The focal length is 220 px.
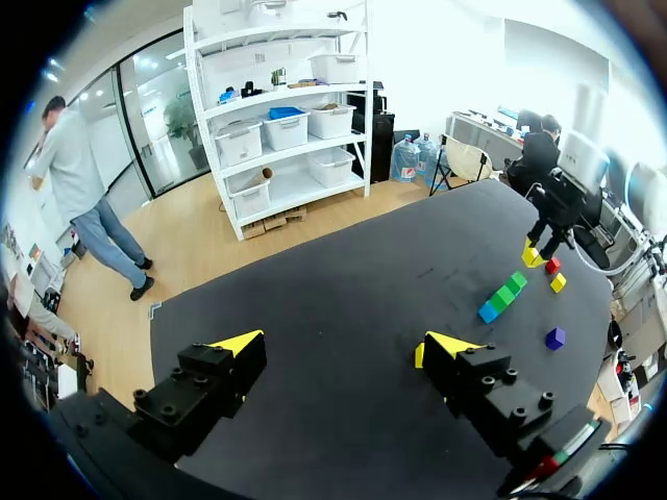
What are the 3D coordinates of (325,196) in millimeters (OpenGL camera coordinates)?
(-133, 443, -1625)

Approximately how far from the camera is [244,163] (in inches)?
45.72

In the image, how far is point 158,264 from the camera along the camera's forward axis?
4.318 ft

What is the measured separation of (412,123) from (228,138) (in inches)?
74.74

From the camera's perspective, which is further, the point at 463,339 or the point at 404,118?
the point at 404,118

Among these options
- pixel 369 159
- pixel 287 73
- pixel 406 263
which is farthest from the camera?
pixel 369 159

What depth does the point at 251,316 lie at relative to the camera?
0.33 meters

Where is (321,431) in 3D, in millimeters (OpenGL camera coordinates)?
(-28, -225, -211)

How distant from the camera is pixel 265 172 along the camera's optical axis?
1.27 m

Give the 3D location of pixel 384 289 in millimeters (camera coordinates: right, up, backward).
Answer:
(69, -59, -367)

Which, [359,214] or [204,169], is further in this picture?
[204,169]

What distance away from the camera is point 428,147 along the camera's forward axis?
1776 mm

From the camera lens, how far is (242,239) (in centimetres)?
148.2

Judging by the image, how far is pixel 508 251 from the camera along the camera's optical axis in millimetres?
425

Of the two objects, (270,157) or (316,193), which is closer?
(270,157)

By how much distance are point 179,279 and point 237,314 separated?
133.3 cm

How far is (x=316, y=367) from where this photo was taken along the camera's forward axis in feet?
0.90

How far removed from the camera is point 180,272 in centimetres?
127.6

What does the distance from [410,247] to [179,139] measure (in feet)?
10.02

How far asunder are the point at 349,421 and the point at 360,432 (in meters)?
0.02

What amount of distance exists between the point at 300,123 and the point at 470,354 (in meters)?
1.43

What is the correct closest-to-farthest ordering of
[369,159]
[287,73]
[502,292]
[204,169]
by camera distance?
1. [502,292]
2. [287,73]
3. [369,159]
4. [204,169]

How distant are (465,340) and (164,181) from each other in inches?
133.82
